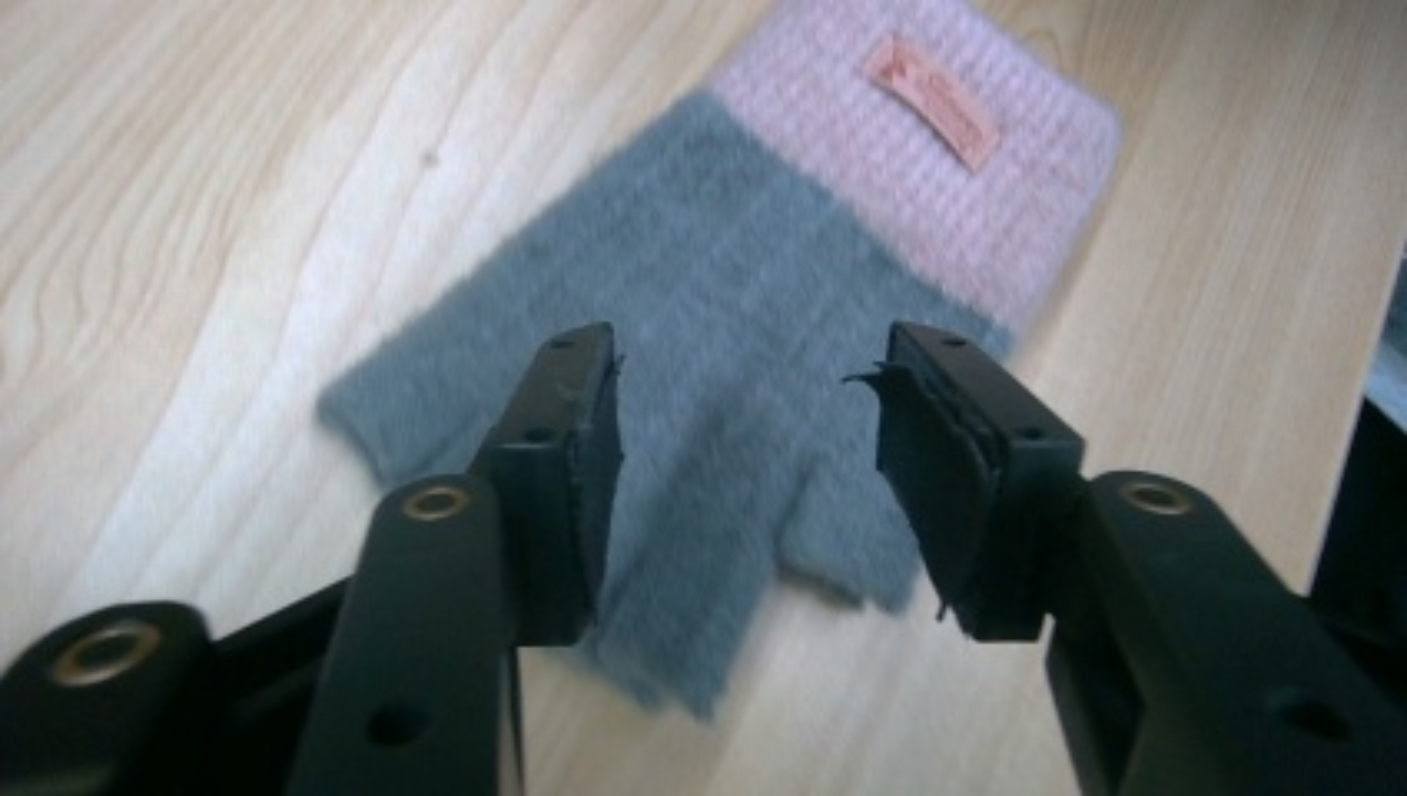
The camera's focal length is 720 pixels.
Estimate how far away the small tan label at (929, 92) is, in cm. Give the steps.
True size: about 4.2 cm
Edges: (877, 44), (992, 150)
Size in pixels = sqrt((992 - 877)^2 + (150 - 44)^2) = 156 px
Distance = focal length * true size / size in pixels = 720 * 4.2 / 156 = 19.4 cm
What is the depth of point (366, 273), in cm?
15.9
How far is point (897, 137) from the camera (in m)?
0.186
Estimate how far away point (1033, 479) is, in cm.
7.7
